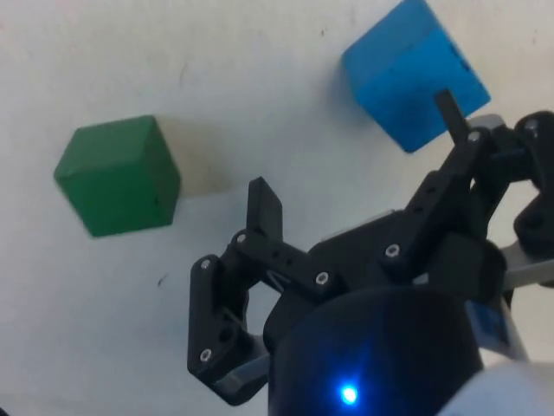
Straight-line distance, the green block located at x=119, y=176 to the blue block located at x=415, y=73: 16.0cm.
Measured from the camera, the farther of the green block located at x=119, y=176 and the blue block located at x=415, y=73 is the green block.
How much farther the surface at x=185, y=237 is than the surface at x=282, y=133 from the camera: 5.6cm.
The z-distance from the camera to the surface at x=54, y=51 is 29.1cm.
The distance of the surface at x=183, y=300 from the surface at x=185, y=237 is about 6.9cm.
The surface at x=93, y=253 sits 39.0cm from the camera.
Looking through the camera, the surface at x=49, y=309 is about 43.0cm away.
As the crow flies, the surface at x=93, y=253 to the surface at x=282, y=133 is 17.3cm.
